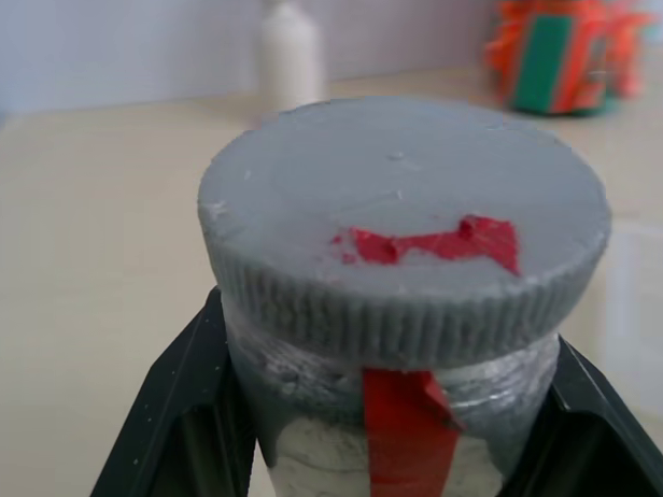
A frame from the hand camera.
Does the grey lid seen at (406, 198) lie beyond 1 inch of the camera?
yes

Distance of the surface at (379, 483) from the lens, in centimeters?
I'd estimate 6.0 centimeters.

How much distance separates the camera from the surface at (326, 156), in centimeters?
It's roughly 6.1 centimeters from the lens.

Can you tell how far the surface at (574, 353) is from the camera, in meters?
0.069 meters, roughly.

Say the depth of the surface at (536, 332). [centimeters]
Estimated at 5.3 centimeters.

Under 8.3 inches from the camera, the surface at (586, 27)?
no

